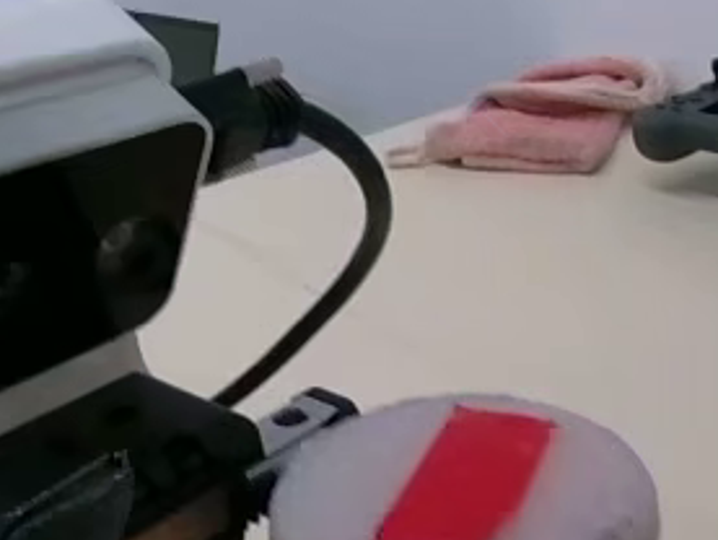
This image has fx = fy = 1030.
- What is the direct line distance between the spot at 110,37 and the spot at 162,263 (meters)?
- Just about 0.032 m.
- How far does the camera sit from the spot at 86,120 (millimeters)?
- Looks like 131 mm.
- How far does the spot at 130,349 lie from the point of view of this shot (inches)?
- Close to 7.0 in.
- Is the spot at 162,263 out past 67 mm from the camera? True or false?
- true
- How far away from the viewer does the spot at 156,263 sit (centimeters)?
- The camera is 14.9 cm from the spot at 156,263.
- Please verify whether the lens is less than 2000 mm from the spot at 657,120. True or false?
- true
